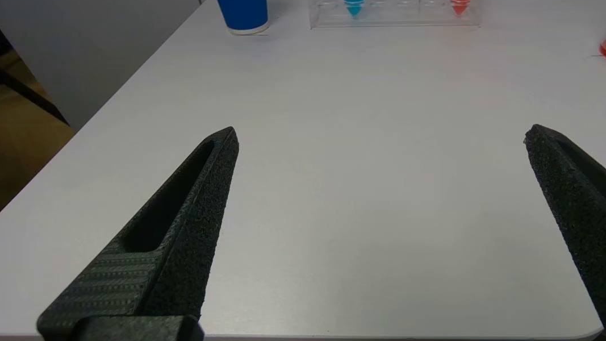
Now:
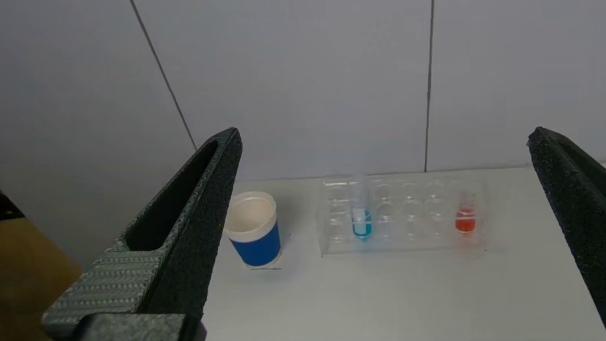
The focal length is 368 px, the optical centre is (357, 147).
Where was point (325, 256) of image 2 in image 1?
[314, 26]
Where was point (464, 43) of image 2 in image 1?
out of view
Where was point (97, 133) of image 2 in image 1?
out of view
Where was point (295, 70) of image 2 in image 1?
out of view
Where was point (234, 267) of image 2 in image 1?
[219, 35]
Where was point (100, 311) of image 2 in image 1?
on the gripper
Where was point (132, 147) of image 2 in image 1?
out of view
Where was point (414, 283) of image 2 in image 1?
[406, 39]
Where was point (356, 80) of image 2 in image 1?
out of view
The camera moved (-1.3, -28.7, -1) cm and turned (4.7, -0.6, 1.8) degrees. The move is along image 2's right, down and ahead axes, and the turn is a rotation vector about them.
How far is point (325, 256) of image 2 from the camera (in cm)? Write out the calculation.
Same point in image 1: (314, 26)
Lens distortion: small
Without the rotation = (314, 26) rotated by (-4.7, 0.6, -1.8) degrees = (316, 60)
Parallax in y = 60 - 256 = -196 px
Pixels from centre = 60 - 147 = -87 px
Depth = (focal length * move down - pixels from centre * move ahead) / parallax = (368 * (-28.7) - (-87) * (-1)) / (-196) = (-10561.6 - 87) / (-196) = -10648.6 / (-196) = 54.3 cm
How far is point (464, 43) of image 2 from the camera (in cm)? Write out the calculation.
Same point in image 1: out of view, so can't triangulate
Estimated depth: about 51.5 cm
